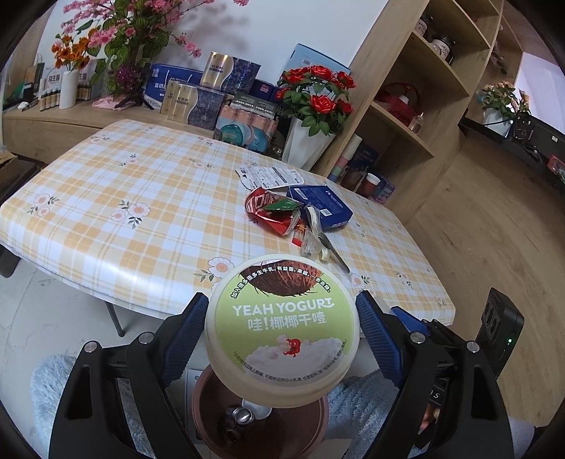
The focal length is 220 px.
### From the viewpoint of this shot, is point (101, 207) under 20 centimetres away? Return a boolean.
False

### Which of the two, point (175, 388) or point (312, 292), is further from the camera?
Point (175, 388).

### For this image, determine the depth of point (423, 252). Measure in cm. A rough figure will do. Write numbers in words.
Eighty-four centimetres.

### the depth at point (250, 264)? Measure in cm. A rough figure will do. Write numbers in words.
Twelve centimetres.

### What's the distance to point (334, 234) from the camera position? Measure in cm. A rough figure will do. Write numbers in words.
Fifty-one centimetres.

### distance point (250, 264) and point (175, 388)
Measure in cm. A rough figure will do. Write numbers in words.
Sixty-four centimetres.

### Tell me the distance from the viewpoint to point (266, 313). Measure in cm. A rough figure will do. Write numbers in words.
Ten centimetres.

